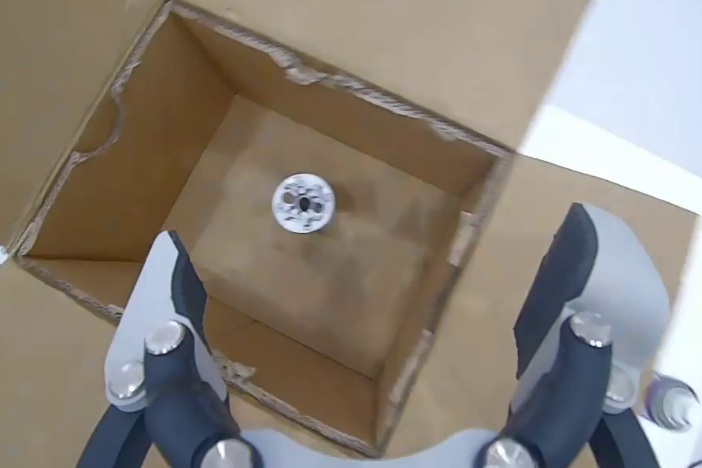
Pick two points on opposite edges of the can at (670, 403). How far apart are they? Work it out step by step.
Real size ≈ 4.2 cm
Edges: (661, 427), (679, 380)
Size in the image = √((679 - 661)² + (427 - 380)²) = 50 px
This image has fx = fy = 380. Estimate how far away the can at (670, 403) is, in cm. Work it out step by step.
Distance from the camera = focal length · real size / size in the image = 380 · 4.2 / 50 = 31.9 cm
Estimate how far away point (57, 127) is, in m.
0.274
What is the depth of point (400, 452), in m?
0.235
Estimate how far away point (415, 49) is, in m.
0.278
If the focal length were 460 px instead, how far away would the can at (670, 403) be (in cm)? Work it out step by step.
Distance from the camera = focal length · real size / size in the image = 460 · 4.2 / 50 = 38.6 cm
